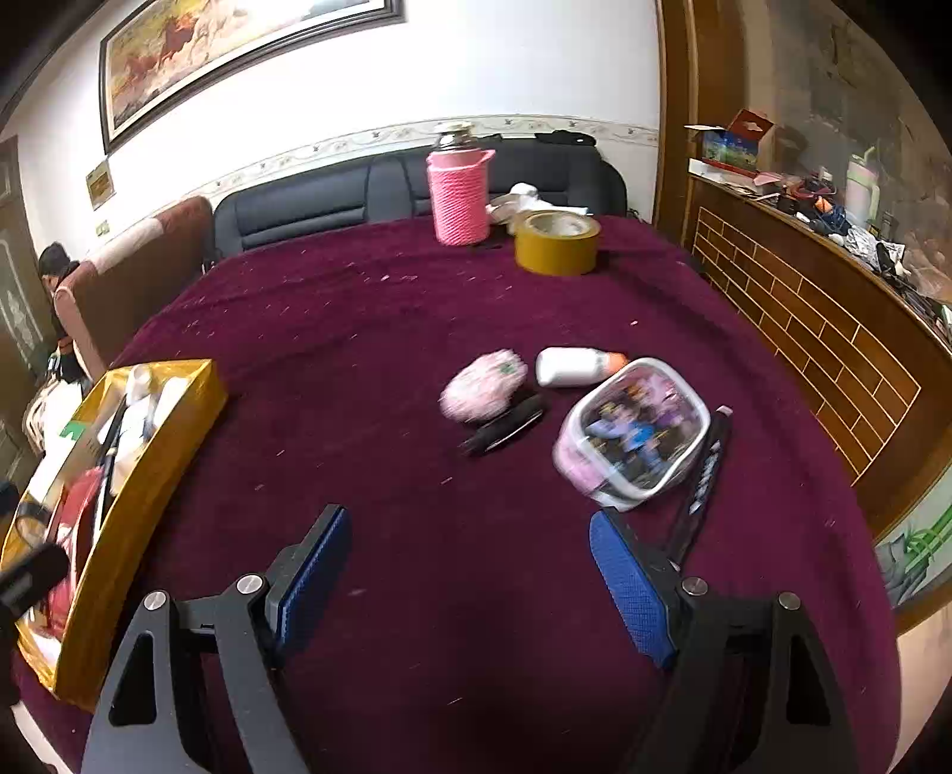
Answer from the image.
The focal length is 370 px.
estimated width of the pink pompom at (x=481, y=390) (mm) = 61
closer to viewer the yellow tape roll at (x=557, y=243) vs the small white bottle at (x=560, y=367) = small white bottle
deeper of the pink knitted bottle at (x=457, y=175) and the pink pompom at (x=481, y=390) = pink knitted bottle
est. distance the pink pompom at (x=481, y=390) to the pink knitted bottle at (x=457, y=175) (mm) = 355
